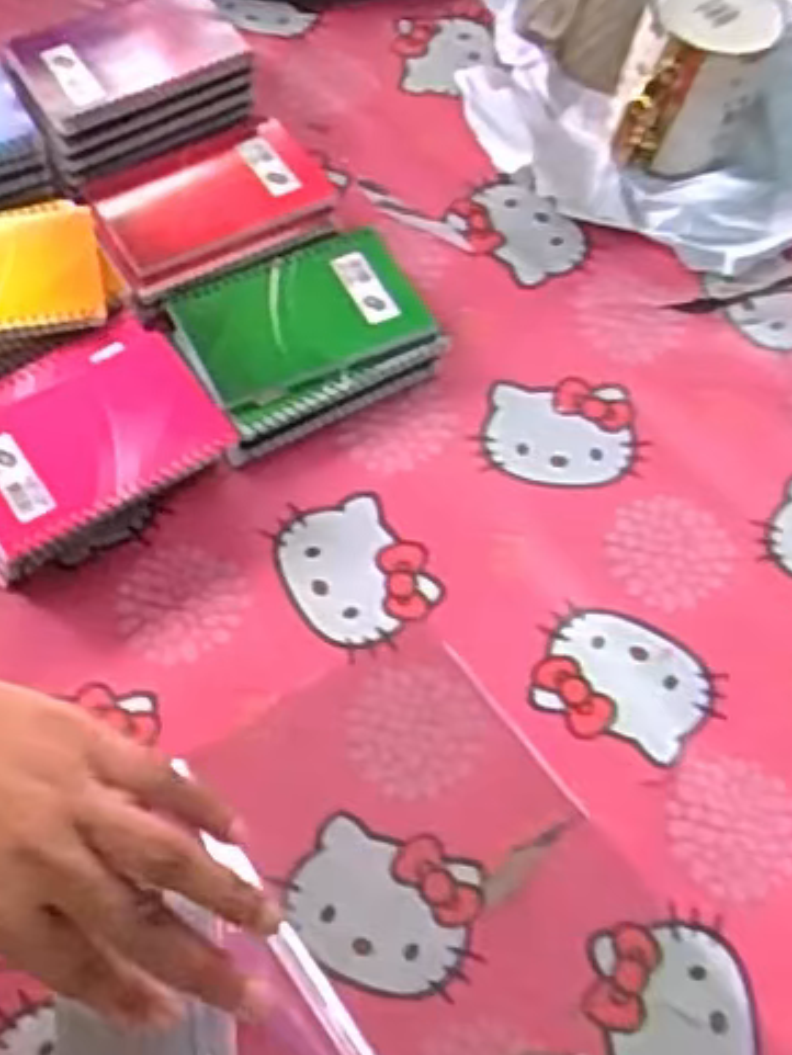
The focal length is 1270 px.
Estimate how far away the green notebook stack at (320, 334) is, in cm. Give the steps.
Endpoints: (200, 382), (412, 281)
Real size: about 13.2 cm
Size in the image = sqrt((412 - 200)^2 + (382 - 281)^2) = 235 px
Depth = focal length * real size / size in the image = 1270 * 13.2 / 235 = 71.3 cm
